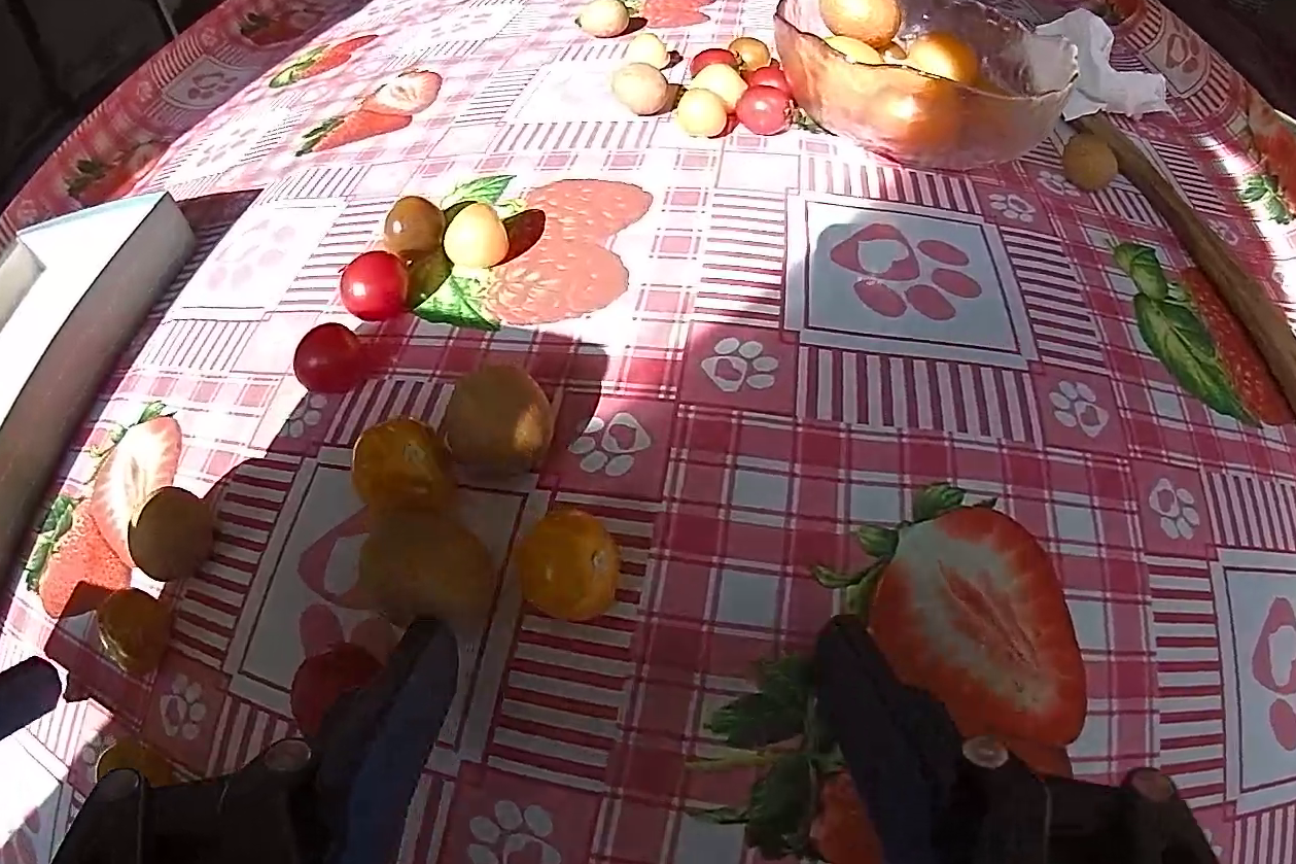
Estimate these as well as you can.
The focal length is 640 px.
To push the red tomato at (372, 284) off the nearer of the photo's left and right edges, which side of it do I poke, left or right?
right
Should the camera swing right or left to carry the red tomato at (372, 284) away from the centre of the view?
right
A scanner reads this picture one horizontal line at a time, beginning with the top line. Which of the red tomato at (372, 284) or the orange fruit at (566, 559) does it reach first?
the red tomato
